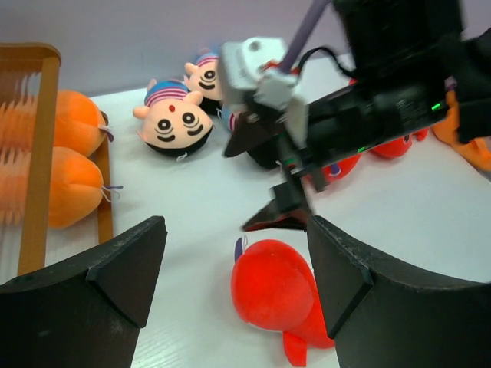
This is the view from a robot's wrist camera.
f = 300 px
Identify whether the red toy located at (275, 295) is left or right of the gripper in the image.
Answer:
right
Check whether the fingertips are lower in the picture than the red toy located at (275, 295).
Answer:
no
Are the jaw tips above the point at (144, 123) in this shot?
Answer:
no
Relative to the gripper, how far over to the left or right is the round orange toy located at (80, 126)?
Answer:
9.8 inches to the left
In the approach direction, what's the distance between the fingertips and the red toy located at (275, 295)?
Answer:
1.8 inches
